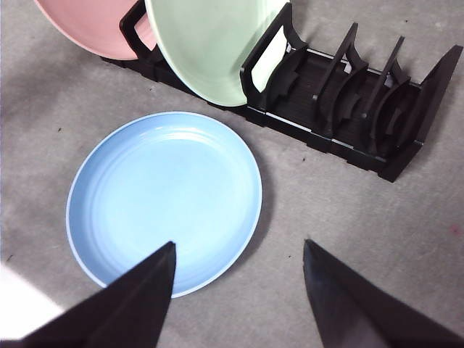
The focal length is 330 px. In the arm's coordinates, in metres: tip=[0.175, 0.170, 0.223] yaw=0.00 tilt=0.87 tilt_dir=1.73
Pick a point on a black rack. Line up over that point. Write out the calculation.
Black rack: pixel (367, 116)
Spot straight below the gripper: (275, 308)
Gap right in the picture ≈ 0.095 m
Gap up in the picture ≈ 0.157 m
Picture right, in the arm's axes = (cos(yaw), sin(yaw)) = (cos(0.00), sin(0.00)) = (1.000, 0.000)
Picture up, in the arm's axes = (-sin(yaw), cos(yaw)) = (0.000, 1.000)
Move = gap right * picture right + gap up * picture up = 0.095 * (1.000, 0.000) + 0.157 * (0.000, 1.000) = (0.095, 0.157) m
Goal = tip + move = (0.175, 0.170) + (0.095, 0.157) = (0.270, 0.327) m
Length of the move = sqrt(0.095^2 + 0.157^2) = 0.184 m
Already lined up (within 0.02 m)? 0.184 >= 0.02, so no
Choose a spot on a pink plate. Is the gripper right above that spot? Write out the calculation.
Pink plate: pixel (89, 22)
Spot straight below the gripper: (275, 308)
Gap right in the picture ≈ -0.197 m
Gap up in the picture ≈ 0.302 m
Picture right, in the arm's axes = (cos(yaw), sin(yaw)) = (cos(0.00), sin(0.00)) = (1.000, 0.000)
Picture up, in the arm's axes = (-sin(yaw), cos(yaw)) = (0.000, 1.000)
Move = gap right * picture right + gap up * picture up = -0.197 * (1.000, 0.000) + 0.302 * (0.000, 1.000) = (-0.197, 0.302) m
Goal = tip + move = (0.175, 0.170) + (-0.197, 0.302) = (-0.022, 0.472) m
Length of the move = sqrt((-0.197)^2 + 0.302^2) = 0.361 m
Lined up (within 0.02 m)? 0.361 >= 0.02, so no
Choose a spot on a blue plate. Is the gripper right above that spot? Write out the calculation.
Blue plate: pixel (172, 177)
Spot straight below the gripper: (275, 308)
Gap right in the picture ≈ -0.107 m
Gap up in the picture ≈ 0.134 m
Picture right, in the arm's axes = (cos(yaw), sin(yaw)) = (cos(0.00), sin(0.00)) = (1.000, 0.000)
Picture up, in the arm's axes = (-sin(yaw), cos(yaw)) = (0.000, 1.000)
Move = gap right * picture right + gap up * picture up = -0.107 * (1.000, 0.000) + 0.134 * (0.000, 1.000) = (-0.107, 0.134) m
Goal = tip + move = (0.175, 0.170) + (-0.107, 0.134) = (0.068, 0.304) m
Length of the move = sqrt((-0.107)^2 + 0.134^2) = 0.171 m
Lined up (within 0.02 m)? 0.171 >= 0.02, so no
